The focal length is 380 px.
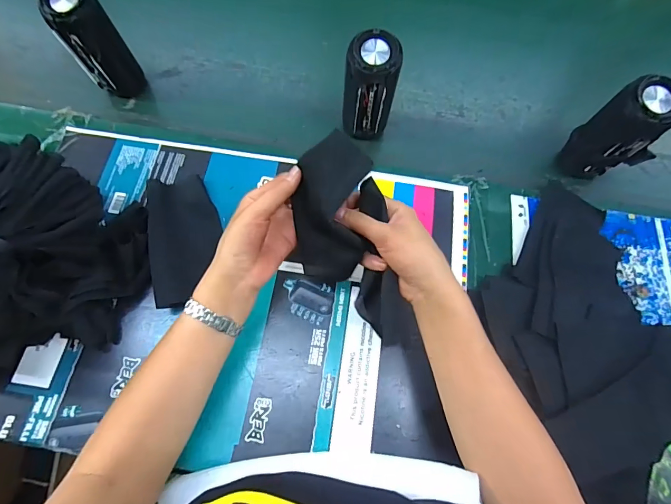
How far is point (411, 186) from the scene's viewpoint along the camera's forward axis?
499 millimetres

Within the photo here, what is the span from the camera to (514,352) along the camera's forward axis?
400 mm

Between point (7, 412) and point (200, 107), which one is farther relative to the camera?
point (200, 107)

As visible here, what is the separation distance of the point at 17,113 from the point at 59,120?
0.051 metres

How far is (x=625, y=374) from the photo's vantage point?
405 mm

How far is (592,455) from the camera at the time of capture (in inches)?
14.88

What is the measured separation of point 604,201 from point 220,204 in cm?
51.6

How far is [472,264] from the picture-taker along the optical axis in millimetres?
469

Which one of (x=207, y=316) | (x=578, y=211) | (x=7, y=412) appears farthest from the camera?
(x=578, y=211)

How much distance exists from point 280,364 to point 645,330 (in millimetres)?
405

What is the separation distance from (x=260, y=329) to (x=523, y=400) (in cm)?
27.3

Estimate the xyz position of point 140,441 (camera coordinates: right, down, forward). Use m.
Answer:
(-0.164, 0.159, 0.322)

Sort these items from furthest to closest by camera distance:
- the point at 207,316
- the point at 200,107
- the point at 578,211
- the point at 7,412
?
1. the point at 200,107
2. the point at 578,211
3. the point at 7,412
4. the point at 207,316

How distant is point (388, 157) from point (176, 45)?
14.51 inches

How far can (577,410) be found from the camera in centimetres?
38.7

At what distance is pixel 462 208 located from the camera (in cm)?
49.3

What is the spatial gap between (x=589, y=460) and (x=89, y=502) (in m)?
0.445

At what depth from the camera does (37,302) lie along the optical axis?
352 mm

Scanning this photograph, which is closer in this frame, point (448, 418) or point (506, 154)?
point (448, 418)

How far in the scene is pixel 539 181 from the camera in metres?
0.514

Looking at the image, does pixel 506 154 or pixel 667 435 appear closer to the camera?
pixel 667 435

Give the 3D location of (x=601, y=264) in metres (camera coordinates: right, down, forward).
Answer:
(0.323, 0.015, 0.460)

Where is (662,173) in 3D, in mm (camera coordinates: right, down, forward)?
(458, -110, 527)
